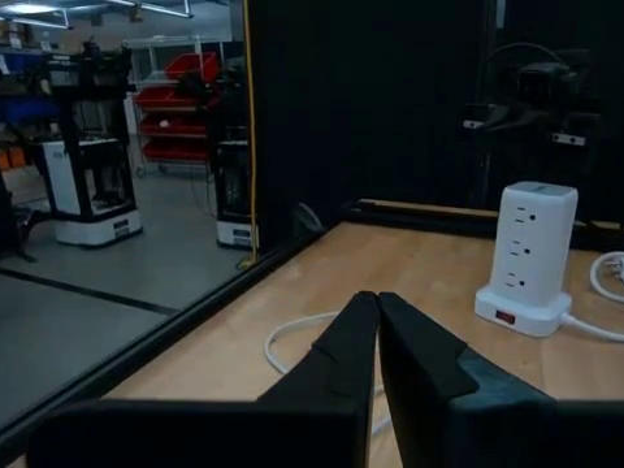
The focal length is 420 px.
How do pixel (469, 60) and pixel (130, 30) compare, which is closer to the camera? pixel (469, 60)
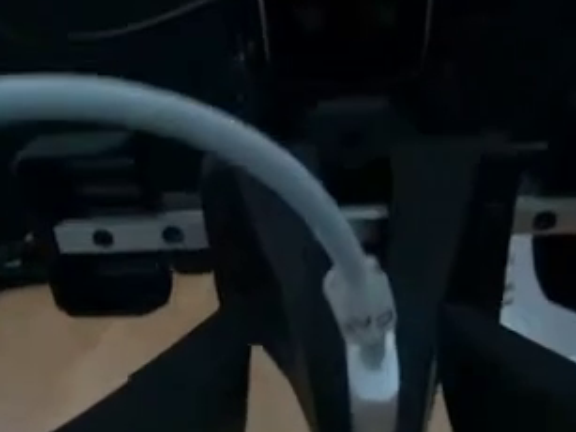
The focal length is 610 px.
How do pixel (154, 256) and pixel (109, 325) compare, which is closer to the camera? pixel (154, 256)
